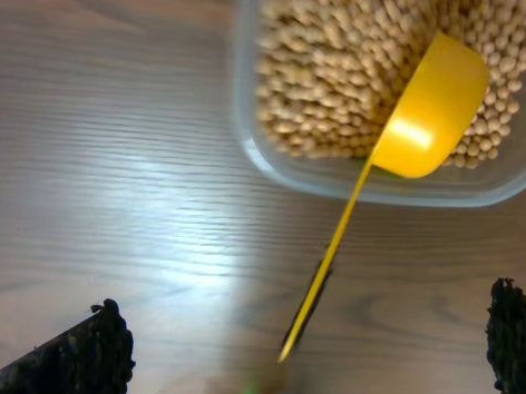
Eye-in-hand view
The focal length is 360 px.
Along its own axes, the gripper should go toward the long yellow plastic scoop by 5.7 centimeters to the right and 4.9 centimeters up.
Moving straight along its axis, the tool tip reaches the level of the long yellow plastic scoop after 7.4 centimeters.
